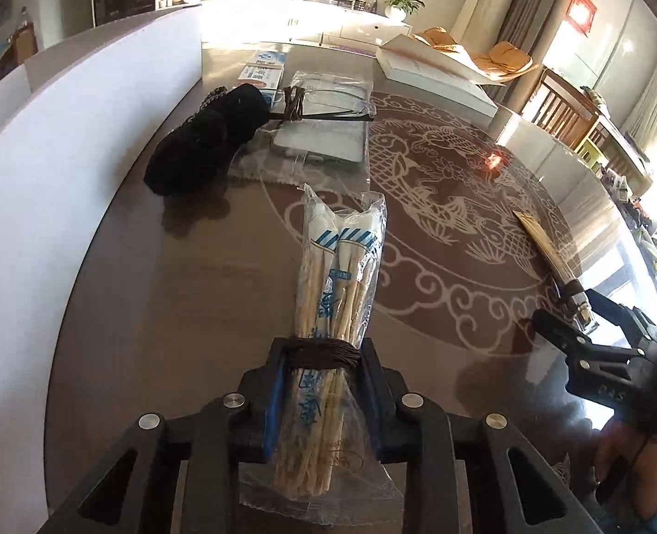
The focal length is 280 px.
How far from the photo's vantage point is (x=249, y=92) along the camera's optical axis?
0.556ft

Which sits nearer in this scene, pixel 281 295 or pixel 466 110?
pixel 281 295

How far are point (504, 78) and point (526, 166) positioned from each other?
6.609 ft

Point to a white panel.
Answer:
[49, 163]

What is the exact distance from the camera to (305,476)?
8.6 centimetres

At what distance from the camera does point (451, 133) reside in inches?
11.50

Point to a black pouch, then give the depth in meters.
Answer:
(206, 139), 0.145 meters

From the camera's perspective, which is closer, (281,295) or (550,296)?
(281,295)

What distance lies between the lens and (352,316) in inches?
4.35

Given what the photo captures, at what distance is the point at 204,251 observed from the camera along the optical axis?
147 mm

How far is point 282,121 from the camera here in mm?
211

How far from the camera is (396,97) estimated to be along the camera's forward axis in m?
0.32

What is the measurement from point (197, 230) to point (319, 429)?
0.412 feet

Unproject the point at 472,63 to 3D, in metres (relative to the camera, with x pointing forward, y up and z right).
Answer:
(1.370, 1.386, 0.991)

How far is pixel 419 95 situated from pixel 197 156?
0.34m

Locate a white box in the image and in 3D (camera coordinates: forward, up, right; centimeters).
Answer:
[436, 74], at (36.6, 31.9, 18.1)

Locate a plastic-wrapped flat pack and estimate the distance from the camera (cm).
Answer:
[321,144], 20.1 cm

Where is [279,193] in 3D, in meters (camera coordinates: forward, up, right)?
(0.179, 0.048, -0.032)

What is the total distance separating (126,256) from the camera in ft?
0.44

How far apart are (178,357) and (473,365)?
0.16 m

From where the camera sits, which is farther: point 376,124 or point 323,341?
point 376,124
